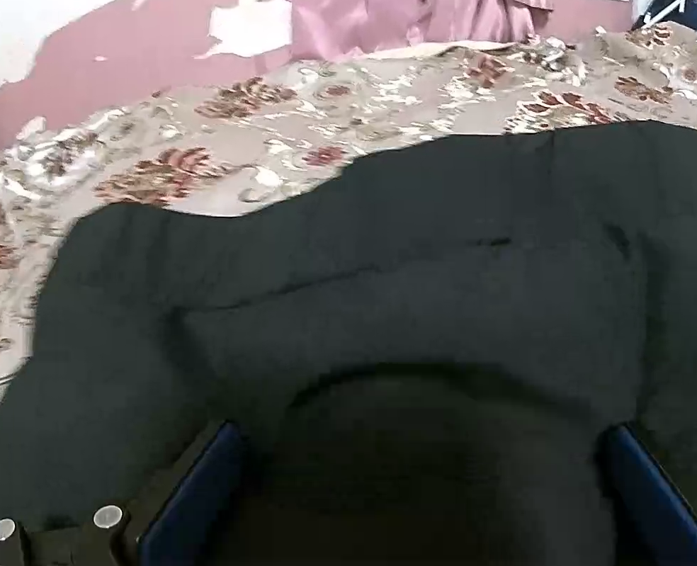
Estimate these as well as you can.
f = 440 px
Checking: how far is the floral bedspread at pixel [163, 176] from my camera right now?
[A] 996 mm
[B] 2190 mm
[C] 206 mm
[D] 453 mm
[D] 453 mm
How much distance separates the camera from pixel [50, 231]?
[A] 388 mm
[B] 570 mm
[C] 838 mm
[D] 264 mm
[A] 388 mm
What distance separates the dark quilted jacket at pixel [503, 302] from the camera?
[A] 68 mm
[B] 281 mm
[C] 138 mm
[C] 138 mm
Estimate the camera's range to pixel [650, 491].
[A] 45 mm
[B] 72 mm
[B] 72 mm
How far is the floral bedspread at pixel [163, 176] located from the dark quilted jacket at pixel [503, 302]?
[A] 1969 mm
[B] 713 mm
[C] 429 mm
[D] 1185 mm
[C] 429 mm
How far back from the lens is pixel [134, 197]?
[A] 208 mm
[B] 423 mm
[B] 423 mm
